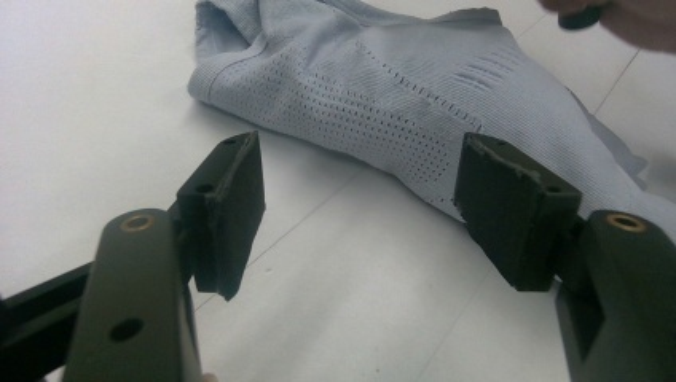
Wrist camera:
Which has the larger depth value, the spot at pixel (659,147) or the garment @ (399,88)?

The spot at pixel (659,147) is further.

